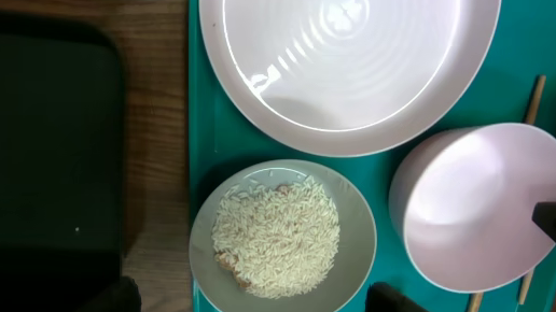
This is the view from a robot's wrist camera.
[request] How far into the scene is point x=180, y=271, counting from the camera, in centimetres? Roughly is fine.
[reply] about 27 centimetres
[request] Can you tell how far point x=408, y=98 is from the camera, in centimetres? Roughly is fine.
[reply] about 25 centimetres
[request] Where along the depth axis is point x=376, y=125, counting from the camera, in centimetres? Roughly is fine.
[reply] about 25 centimetres
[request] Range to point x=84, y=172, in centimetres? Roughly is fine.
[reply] about 23 centimetres
